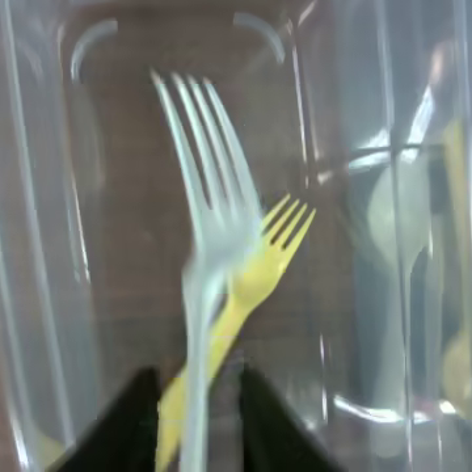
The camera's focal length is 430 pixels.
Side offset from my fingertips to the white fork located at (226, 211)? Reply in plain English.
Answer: Lining my fingers up with the white fork located at (226, 211) takes a sideways move of 0.5 in to the right.
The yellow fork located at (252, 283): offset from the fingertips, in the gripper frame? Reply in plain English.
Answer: The hand-frame displacement from the fingertips to the yellow fork located at (252, 283) is 0.9 in to the right, 1.5 in down and 4.0 in forward.
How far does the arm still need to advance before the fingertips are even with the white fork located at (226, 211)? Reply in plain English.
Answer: The fingertips would come level with the white fork located at (226, 211) after a forward move of 4.7 in.
